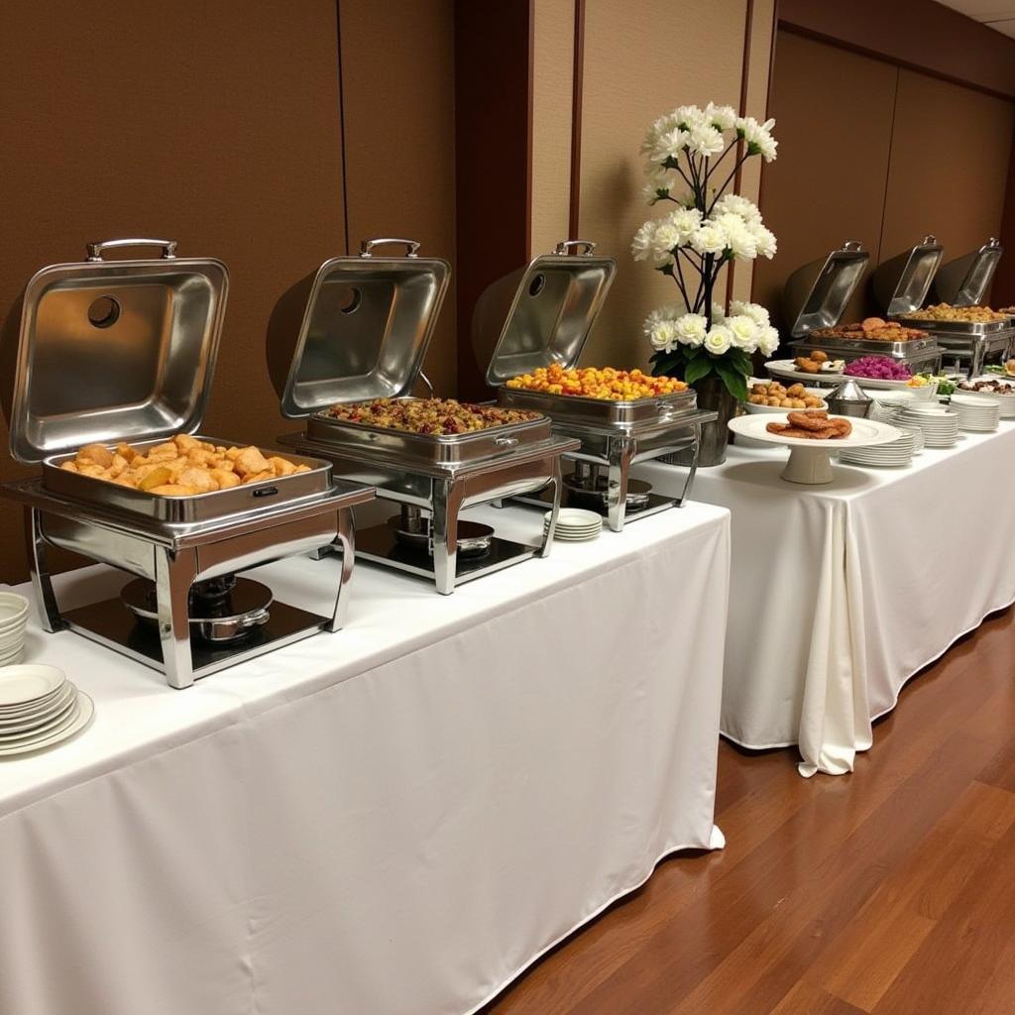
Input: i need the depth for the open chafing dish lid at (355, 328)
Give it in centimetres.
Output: 262.3 centimetres
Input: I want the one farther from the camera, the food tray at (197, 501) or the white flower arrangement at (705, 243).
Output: the white flower arrangement
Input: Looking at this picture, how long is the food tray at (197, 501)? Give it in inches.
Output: 15.2 inches
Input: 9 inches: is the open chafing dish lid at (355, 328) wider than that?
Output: yep
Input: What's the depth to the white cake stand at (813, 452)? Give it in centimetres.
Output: 297.9 centimetres
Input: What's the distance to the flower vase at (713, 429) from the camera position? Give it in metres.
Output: 3.128 metres
